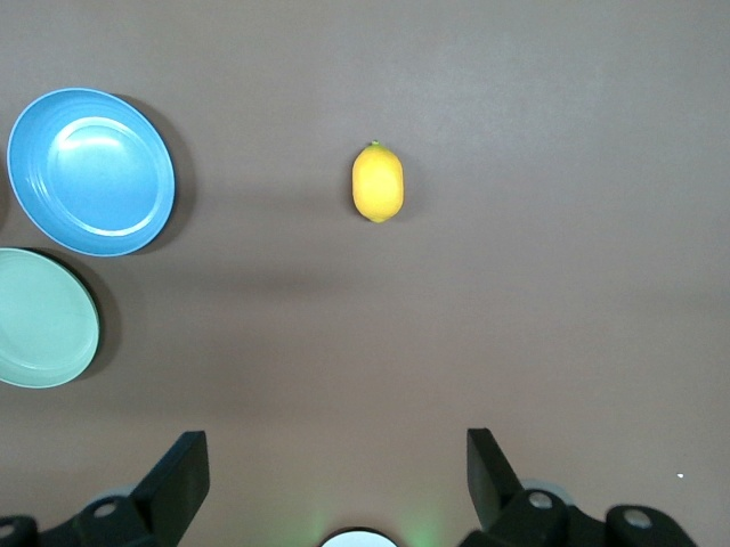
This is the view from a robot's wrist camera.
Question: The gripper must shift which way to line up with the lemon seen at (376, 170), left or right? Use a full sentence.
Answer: Relative to the gripper, the lemon seen at (376, 170) is on the right.

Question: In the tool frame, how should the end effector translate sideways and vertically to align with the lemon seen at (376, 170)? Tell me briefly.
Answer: Shift 2.4 cm to the right and 13.6 cm up.

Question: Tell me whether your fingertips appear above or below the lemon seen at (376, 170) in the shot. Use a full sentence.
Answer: The fingertips appear below the lemon seen at (376, 170) in the shot.

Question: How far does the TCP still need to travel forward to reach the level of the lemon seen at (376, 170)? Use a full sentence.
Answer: The forward offset of the lemon seen at (376, 170) from the gripper's fingertips along the gripper's axis is 33.5 cm.

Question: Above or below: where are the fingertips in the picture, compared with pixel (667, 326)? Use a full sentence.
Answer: In the picture, the fingertips are below pixel (667, 326).

